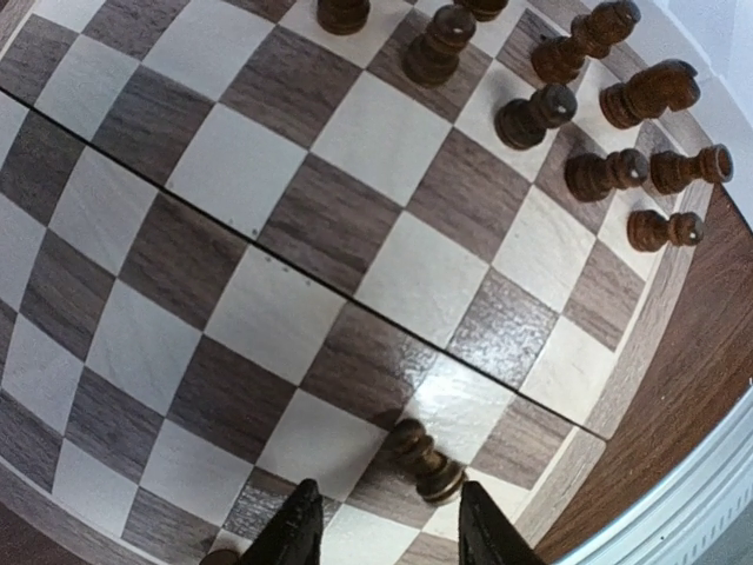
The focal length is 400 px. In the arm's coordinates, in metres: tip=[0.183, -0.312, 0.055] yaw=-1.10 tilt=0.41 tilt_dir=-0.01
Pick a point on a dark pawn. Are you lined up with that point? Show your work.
Dark pawn: at (524, 120)
Spot straight below the gripper: (378, 463)
Error right in the picture ≈ 0.039 m
Error up in the picture ≈ 0.100 m
Picture right, in the arm's axes = (cos(yaw), sin(yaw)) = (cos(-1.10), sin(-1.10)) = (0.454, -0.891)
Picture up, in the arm's axes = (-sin(yaw), cos(yaw)) = (0.891, 0.454)
Move = error right × picture right + error up × picture up = 0.039 × (0.454, -0.891) + 0.100 × (0.891, 0.454) = (0.107, 0.011) m
New position = tip + move = (0.183, -0.312) + (0.107, 0.011) = (0.290, -0.301) m
Length of the move = √(0.107² + 0.011²) = 0.108 m
Lined up (within 0.02 m)? 0.108 ≥ 0.02, so no
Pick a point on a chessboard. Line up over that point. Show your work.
Chessboard: at (275, 247)
Spot straight below the gripper: (378, 463)
Error right in the picture ≈ -0.028 m
Error up in the picture ≈ 0.065 m
Picture right, in the arm's axes = (cos(yaw), sin(yaw)) = (cos(-1.10), sin(-1.10)) = (0.454, -0.891)
Picture up, in the arm's axes = (-sin(yaw), cos(yaw)) = (0.891, 0.454)
Move = error right × picture right + error up × picture up = -0.028 × (0.454, -0.891) + 0.065 × (0.891, 0.454) = (0.045, 0.054) m
New position = tip + move = (0.183, -0.312) + (0.045, 0.054) = (0.228, -0.258) m
Length of the move = √(0.045² + 0.054²) = 0.070 m
Lined up before the move (within 0.02 m)? 0.070 ≥ 0.02, so no
